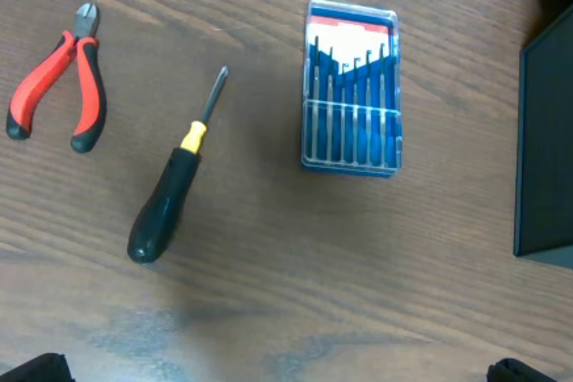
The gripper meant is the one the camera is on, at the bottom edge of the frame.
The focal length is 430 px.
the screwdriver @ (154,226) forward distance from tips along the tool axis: 16.3 cm
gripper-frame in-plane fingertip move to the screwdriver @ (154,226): 7.8 cm left and 4.1 cm down
